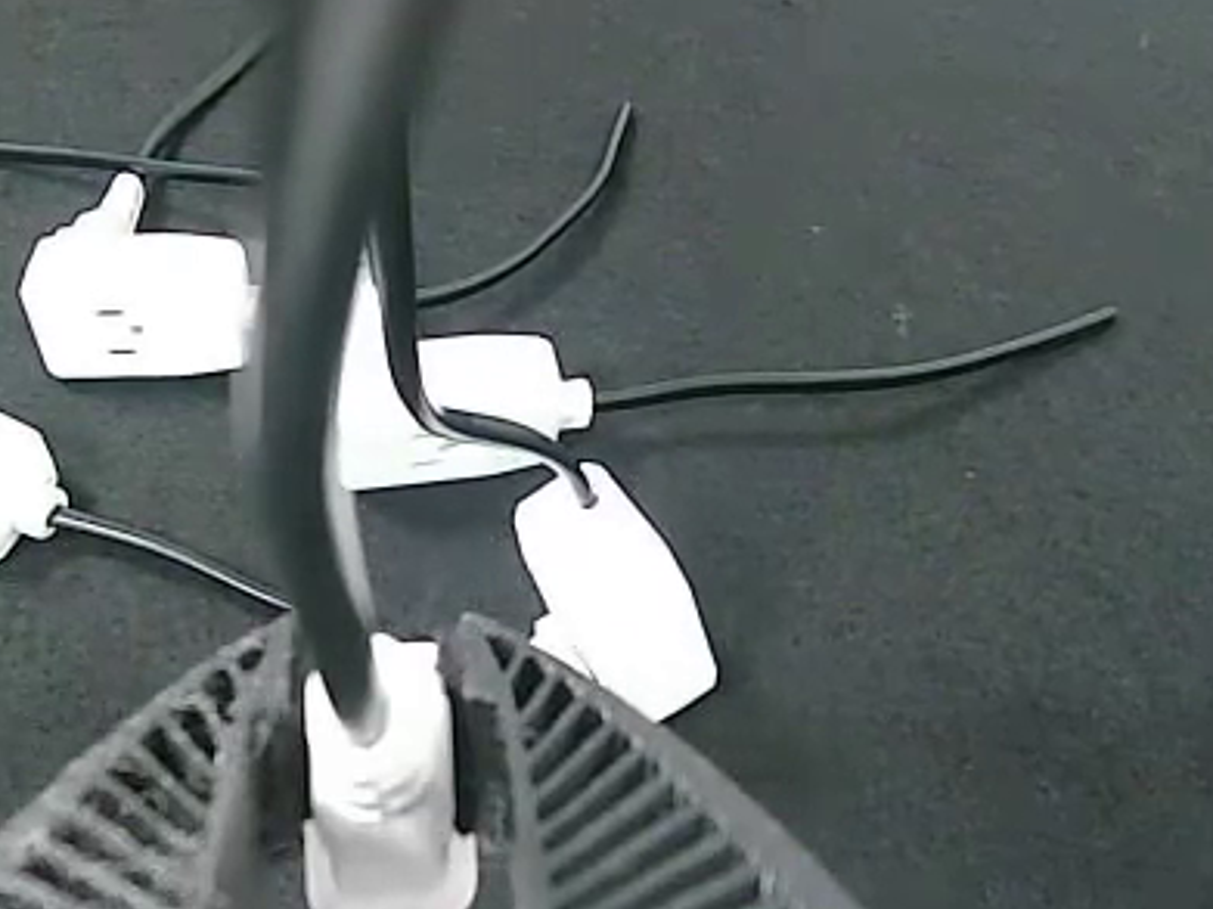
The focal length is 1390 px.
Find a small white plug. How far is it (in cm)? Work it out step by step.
Pixel: (389, 820)
Opposite edges: (311, 783), (454, 783)
Apparent size = 454 − 311 = 143 px
Real size ≈ 1.3 cm
Depth = focal length × real size ÷ apparent size = 1390 × 1.3 ÷ 143 = 12.6 cm
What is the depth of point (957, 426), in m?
0.299
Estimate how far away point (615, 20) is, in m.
0.369
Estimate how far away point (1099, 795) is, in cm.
25.5
